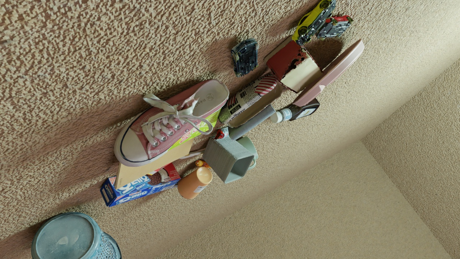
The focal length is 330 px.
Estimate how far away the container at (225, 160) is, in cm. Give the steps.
Edges: (207, 143), (245, 173)
True size: about 13.9 cm
Size in the image = sqrt((245 - 207)^2 + (173 - 143)^2) = 48 px
Distance from the camera = focal length * true size / size in the image = 330 * 13.9 / 48 = 95.6 cm
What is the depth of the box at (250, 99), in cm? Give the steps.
Edges: (220, 122), (278, 81)
True size: about 16.4 cm
Size in the image = sqrt((278 - 220)^2 + (122 - 81)^2) = 71 px
Distance from the camera = focal length * true size / size in the image = 330 * 16.4 / 71 = 76.2 cm
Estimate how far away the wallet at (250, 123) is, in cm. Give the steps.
Edges: (228, 135), (274, 109)
True size: about 13.6 cm
Size in the image = sqrt((274 - 228)^2 + (135 - 109)^2) = 53 px
Distance from the camera = focal length * true size / size in the image = 330 * 13.6 / 53 = 84.7 cm
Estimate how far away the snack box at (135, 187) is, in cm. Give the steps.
Edges: (101, 194), (177, 171)
True size: about 20.8 cm
Size in the image = sqrt((177 - 101)^2 + (194 - 171)^2) = 79 px
Distance from the camera = focal length * true size / size in the image = 330 * 20.8 / 79 = 86.9 cm
